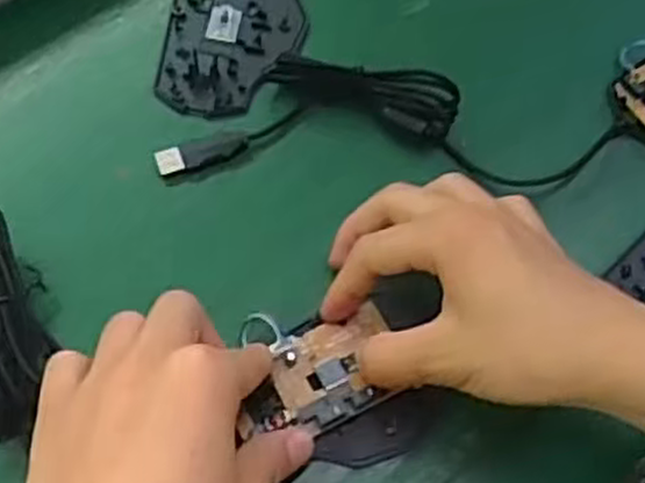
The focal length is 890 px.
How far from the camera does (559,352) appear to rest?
12.73 inches

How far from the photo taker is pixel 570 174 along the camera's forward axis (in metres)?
0.47

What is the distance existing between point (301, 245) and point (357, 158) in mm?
59

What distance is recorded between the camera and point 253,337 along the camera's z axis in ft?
1.36

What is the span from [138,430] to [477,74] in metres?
0.29

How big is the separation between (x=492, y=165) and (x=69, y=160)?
8.72 inches

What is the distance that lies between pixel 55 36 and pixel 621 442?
0.37 m

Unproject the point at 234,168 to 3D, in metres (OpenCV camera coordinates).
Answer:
(-0.046, -0.038, 0.467)

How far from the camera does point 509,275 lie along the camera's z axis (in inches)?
13.45

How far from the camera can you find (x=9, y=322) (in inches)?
15.77

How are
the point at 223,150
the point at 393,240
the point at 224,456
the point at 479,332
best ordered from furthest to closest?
the point at 223,150, the point at 393,240, the point at 479,332, the point at 224,456

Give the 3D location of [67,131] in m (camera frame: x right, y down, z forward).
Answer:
(-0.135, -0.058, 0.474)

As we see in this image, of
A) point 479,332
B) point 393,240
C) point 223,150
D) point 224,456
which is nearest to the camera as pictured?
point 224,456

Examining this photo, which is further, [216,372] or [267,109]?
[267,109]

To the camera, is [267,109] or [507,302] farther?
[267,109]

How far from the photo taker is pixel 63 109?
480 millimetres

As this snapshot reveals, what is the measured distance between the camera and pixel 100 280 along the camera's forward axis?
43.8 cm

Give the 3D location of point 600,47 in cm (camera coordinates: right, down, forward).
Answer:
(16.0, -11.2, 50.9)

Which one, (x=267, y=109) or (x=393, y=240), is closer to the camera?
(x=393, y=240)

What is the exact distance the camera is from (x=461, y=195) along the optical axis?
415 millimetres

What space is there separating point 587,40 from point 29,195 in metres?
0.32

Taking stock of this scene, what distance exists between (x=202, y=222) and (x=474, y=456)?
6.99 inches

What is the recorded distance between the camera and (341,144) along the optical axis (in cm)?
48.0
